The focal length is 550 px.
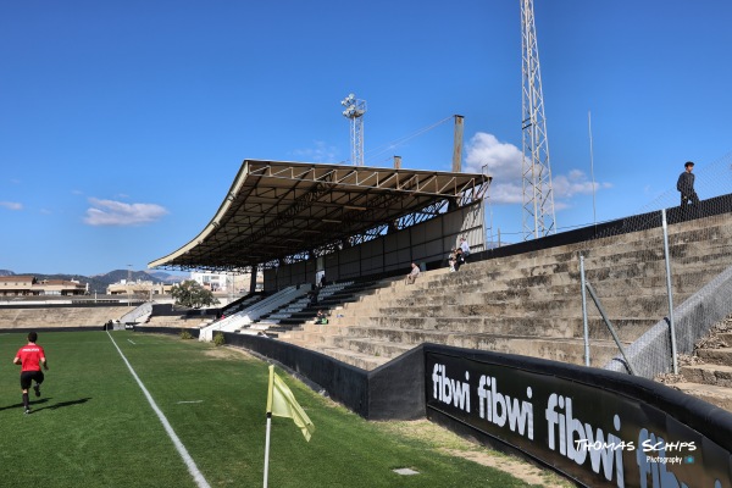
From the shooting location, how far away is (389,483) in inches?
250

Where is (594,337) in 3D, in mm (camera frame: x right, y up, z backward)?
(4121, -1681, -9867)

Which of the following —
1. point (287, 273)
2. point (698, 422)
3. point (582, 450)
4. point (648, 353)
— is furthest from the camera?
point (287, 273)

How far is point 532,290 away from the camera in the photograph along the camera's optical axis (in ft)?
44.1

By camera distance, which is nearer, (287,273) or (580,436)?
(580,436)

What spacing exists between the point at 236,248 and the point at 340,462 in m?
45.4

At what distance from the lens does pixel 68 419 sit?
411 inches

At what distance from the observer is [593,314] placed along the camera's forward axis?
10523mm

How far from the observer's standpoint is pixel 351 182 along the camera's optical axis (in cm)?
2652

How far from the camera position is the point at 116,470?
696 centimetres

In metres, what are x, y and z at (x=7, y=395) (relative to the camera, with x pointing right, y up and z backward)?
(-8.94, -3.79, -13.67)

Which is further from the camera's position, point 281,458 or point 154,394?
point 154,394

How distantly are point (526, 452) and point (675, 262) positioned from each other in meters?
5.90

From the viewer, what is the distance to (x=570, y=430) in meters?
5.95

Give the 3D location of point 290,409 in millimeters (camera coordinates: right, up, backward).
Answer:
(-731, -1612, -5340)

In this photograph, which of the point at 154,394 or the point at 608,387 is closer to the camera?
the point at 608,387

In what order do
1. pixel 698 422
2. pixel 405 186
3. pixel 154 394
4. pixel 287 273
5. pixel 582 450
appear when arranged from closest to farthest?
pixel 698 422, pixel 582 450, pixel 154 394, pixel 405 186, pixel 287 273

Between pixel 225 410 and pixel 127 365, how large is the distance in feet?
39.0

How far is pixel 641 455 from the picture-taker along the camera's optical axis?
15.1 feet

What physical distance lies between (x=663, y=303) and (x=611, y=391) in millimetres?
4802

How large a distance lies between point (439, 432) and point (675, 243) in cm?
652

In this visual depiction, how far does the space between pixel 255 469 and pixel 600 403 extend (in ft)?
14.0

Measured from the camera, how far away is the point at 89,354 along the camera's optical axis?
89.1 feet
